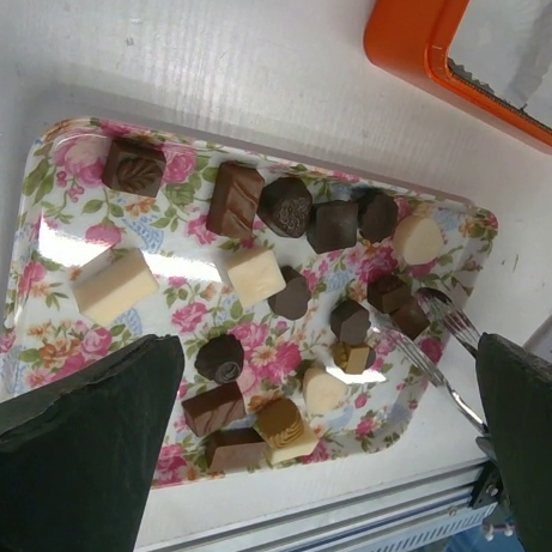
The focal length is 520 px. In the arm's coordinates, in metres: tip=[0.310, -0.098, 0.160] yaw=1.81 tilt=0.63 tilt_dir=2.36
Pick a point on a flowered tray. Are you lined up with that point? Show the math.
Flowered tray: at (84, 222)
Where the gripper would land if lowered straight down: (175, 180)
Error right in the picture ≈ -0.044 m
Error up in the picture ≈ -0.011 m
Picture right, in the arm's axes = (cos(yaw), sin(yaw)) = (cos(1.81), sin(1.81)) = (-0.237, 0.972)
Picture up, in the arm's axes = (-sin(yaw), cos(yaw)) = (-0.972, -0.237)
Move = error right * picture right + error up * picture up = -0.044 * (-0.237, 0.972) + (-0.011) * (-0.972, -0.237) = (0.021, -0.040) m
New position = tip + move = (0.310, -0.098) + (0.021, -0.040) = (0.331, -0.138) m
Distance to move = sqrt(0.021^2 + (-0.040)^2) = 0.045 m
Lined up (within 0.02 m)? 0.045 >= 0.02, so no
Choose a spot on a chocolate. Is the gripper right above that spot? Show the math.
Chocolate: at (238, 180)
Where the gripper would land if lowered straight down: (175, 180)
Error right in the picture ≈ 0.027 m
Error up in the picture ≈ 0.000 m
Picture right, in the arm's axes = (cos(yaw), sin(yaw)) = (cos(1.81), sin(1.81)) = (-0.237, 0.972)
Picture up, in the arm's axes = (-sin(yaw), cos(yaw)) = (-0.972, -0.237)
Move = error right * picture right + error up * picture up = 0.027 * (-0.237, 0.972) + 0.000 * (-0.972, -0.237) = (-0.006, 0.026) m
New position = tip + move = (0.310, -0.098) + (-0.006, 0.026) = (0.304, -0.072) m
Distance to move = sqrt((-0.006)^2 + 0.026^2) = 0.027 m
Lined up (within 0.02 m)? 0.027 >= 0.02, so no
